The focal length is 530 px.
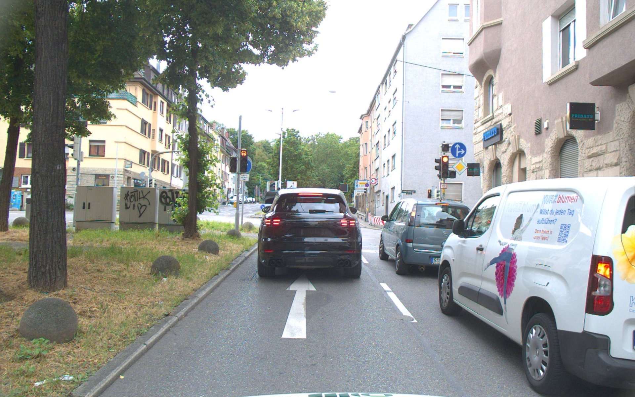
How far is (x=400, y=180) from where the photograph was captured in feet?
141

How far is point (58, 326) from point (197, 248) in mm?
8485

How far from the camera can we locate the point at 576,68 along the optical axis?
14.1 m

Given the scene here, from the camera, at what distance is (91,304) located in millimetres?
6272

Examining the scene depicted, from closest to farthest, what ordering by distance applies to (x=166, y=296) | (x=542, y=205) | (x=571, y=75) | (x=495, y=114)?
(x=542, y=205) → (x=166, y=296) → (x=571, y=75) → (x=495, y=114)

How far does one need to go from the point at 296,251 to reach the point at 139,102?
49523mm

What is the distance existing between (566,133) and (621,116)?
8.25 feet

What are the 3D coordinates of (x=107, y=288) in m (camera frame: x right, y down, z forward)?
(-2.93, 1.22, 7.26)

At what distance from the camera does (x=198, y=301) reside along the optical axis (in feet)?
24.8

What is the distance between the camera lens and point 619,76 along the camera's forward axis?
37.7 ft

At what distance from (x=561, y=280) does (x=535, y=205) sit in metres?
0.99

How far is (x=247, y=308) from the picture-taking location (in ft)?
24.4

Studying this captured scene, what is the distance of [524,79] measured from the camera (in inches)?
689

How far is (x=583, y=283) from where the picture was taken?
4050mm

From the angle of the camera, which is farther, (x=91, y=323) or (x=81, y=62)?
(x=81, y=62)

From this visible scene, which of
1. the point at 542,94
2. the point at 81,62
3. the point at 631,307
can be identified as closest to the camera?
the point at 631,307

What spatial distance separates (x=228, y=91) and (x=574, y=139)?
393 inches

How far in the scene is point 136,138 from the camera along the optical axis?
53980 mm

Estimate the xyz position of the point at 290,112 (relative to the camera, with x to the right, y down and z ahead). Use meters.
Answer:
(-3.08, -7.65, 51.75)

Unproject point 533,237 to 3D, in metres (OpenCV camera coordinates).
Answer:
(2.01, 0.39, 5.10)

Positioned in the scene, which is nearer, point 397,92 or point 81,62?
point 81,62

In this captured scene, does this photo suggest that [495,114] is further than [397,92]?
No

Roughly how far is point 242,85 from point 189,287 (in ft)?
29.0
